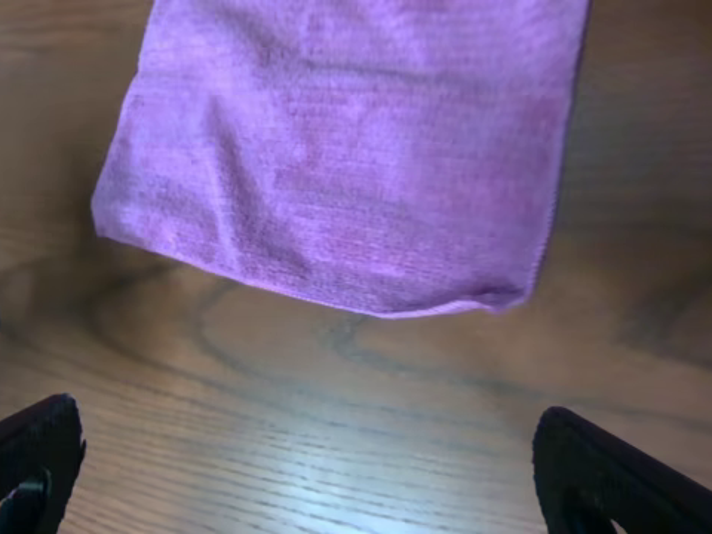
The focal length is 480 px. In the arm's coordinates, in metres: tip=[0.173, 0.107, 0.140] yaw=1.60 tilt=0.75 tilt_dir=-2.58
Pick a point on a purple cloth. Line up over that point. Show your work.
Purple cloth: pixel (334, 157)
Where the gripper would land: (443, 395)
Offset right in the image ≈ -0.054 m
Offset up in the image ≈ 0.130 m
Image right, in the arm's axes = (cos(yaw), sin(yaw)) = (cos(1.60), sin(1.60)) = (-0.029, 1.000)
Image up, in the arm's axes = (-sin(yaw), cos(yaw)) = (-1.000, -0.029)
Move = offset right × image right + offset up × image up = -0.054 × (-0.029, 1.000) + 0.130 × (-1.000, -0.029) = (-0.128, -0.058) m
Goal = tip + move = (0.173, 0.107) + (-0.128, -0.058) = (0.045, 0.049) m
Distance to move = √((-0.128)² + (-0.058)²) = 0.141 m
Lined up to begin with (within 0.02 m)? 0.141 ≥ 0.02, so no
